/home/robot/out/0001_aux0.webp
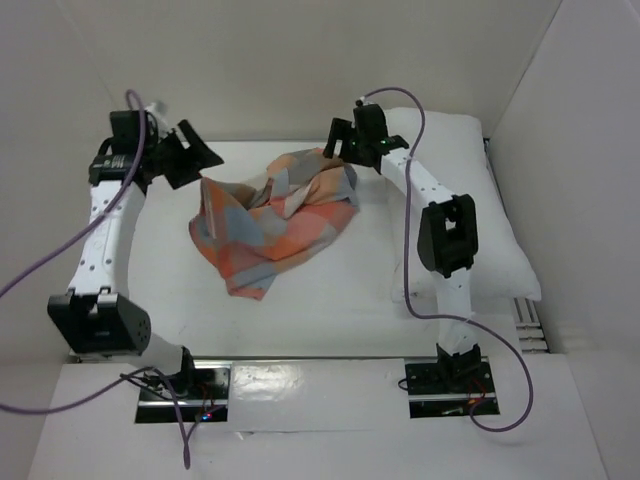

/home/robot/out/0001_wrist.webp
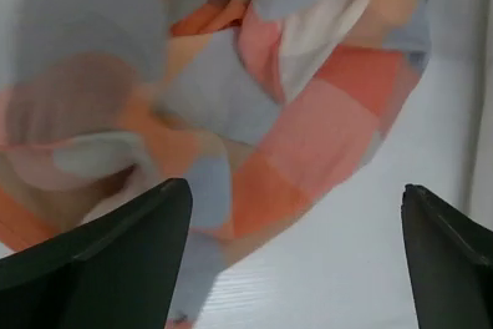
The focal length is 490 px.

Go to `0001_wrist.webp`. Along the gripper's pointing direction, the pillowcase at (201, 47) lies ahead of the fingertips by twenty-three centimetres.
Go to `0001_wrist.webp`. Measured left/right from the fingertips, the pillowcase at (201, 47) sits nine centimetres left.
